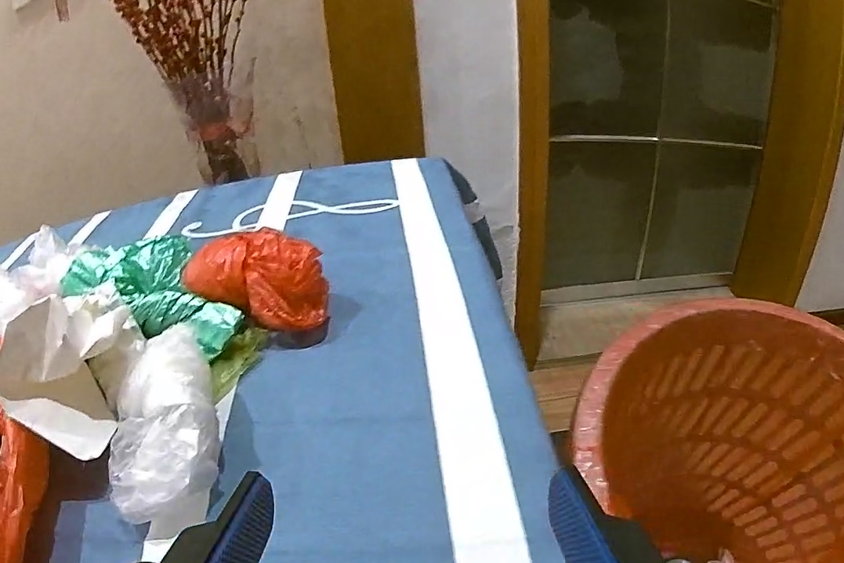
width (the orange-red bag seen at x=268, y=273): 0.051 meters
deeper of the orange basket seen at x=743, y=429 and the orange-red bag seen at x=268, y=273: the orange basket
estimated 3D distance, the orange-red bag seen at x=268, y=273 to the orange basket seen at x=743, y=429: 0.377 meters
